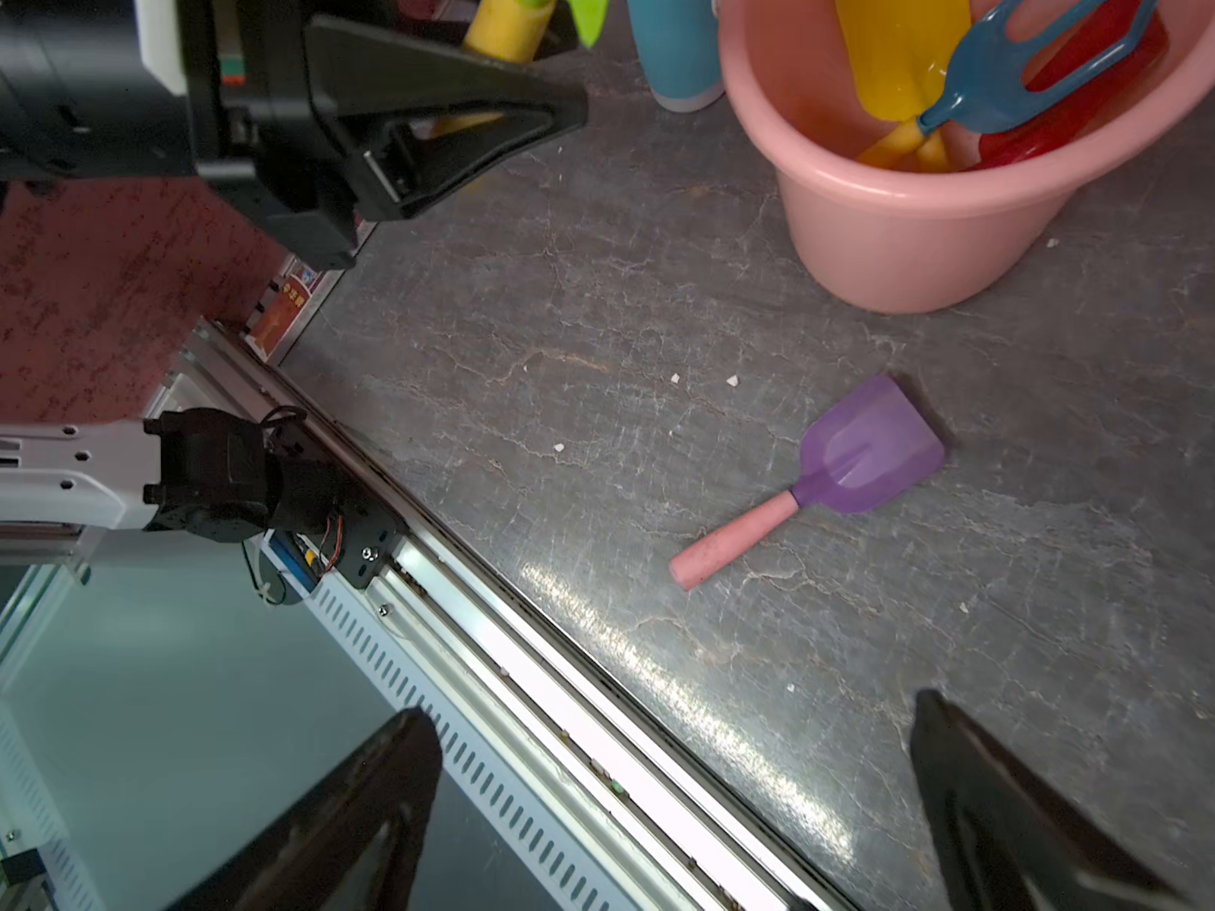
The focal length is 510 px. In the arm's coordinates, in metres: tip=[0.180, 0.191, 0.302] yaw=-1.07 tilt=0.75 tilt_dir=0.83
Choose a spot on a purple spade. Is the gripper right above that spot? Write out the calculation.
Purple spade: at (869, 450)
Going straight down, the gripper lands at: (788, 621)
Error right in the picture ~ 0.062 m
Error up in the picture ~ 0.110 m
Picture right, in the arm's axes = (cos(yaw), sin(yaw)) = (cos(-1.07), sin(-1.07)) = (0.480, -0.877)
Picture up, in the arm's axes = (-sin(yaw), cos(yaw)) = (0.877, 0.480)
Move = error right * picture right + error up * picture up = 0.062 * (0.480, -0.877) + 0.110 * (0.877, 0.480) = (0.126, -0.002) m
Goal = tip + move = (0.180, 0.191) + (0.126, -0.002) = (0.306, 0.189) m
Distance to move = sqrt(0.126**2 + (-0.002)**2) = 0.126 m
Lined up (within 0.02 m)? 0.126 >= 0.02, so no
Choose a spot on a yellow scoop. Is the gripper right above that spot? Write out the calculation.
Yellow scoop: at (896, 55)
Going straight down, the gripper lands at: (788, 621)
Error right in the picture ~ 0.091 m
Error up in the picture ~ 0.331 m
Picture right, in the arm's axes = (cos(yaw), sin(yaw)) = (cos(-1.07), sin(-1.07)) = (0.480, -0.877)
Picture up, in the arm's axes = (-sin(yaw), cos(yaw)) = (0.877, 0.480)
Move = error right * picture right + error up * picture up = 0.091 * (0.480, -0.877) + 0.331 * (0.877, 0.480) = (0.334, 0.079) m
Goal = tip + move = (0.180, 0.191) + (0.334, 0.079) = (0.514, 0.270) m
Distance to move = sqrt(0.334**2 + 0.079**2) = 0.343 m
Lined up (within 0.02 m)? 0.343 >= 0.02, so no
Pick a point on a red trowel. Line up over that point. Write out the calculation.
Red trowel: at (1077, 109)
Going straight down, the gripper lands at: (788, 621)
Error right in the picture ~ 0.169 m
Error up in the picture ~ 0.250 m
Picture right, in the arm's axes = (cos(yaw), sin(yaw)) = (cos(-1.07), sin(-1.07)) = (0.480, -0.877)
Picture up, in the arm's axes = (-sin(yaw), cos(yaw)) = (0.877, 0.480)
Move = error right * picture right + error up * picture up = 0.169 * (0.480, -0.877) + 0.250 * (0.877, 0.480) = (0.300, -0.028) m
Goal = tip + move = (0.180, 0.191) + (0.300, -0.028) = (0.480, 0.163) m
Distance to move = sqrt(0.300**2 + (-0.028)**2) = 0.301 m
Lined up before moving (within 0.02 m)? 0.301 >= 0.02, so no
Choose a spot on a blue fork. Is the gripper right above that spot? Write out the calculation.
Blue fork: at (1007, 70)
Going straight down, the gripper lands at: (788, 621)
Error right in the picture ~ 0.143 m
Error up in the picture ~ 0.289 m
Picture right, in the arm's axes = (cos(yaw), sin(yaw)) = (cos(-1.07), sin(-1.07)) = (0.480, -0.877)
Picture up, in the arm's axes = (-sin(yaw), cos(yaw)) = (0.877, 0.480)
Move = error right * picture right + error up * picture up = 0.143 * (0.480, -0.877) + 0.289 * (0.877, 0.480) = (0.322, 0.013) m
Goal = tip + move = (0.180, 0.191) + (0.322, 0.013) = (0.502, 0.204) m
Distance to move = sqrt(0.322**2 + 0.013**2) = 0.322 m
Lined up (within 0.02 m)? 0.322 >= 0.02, so no
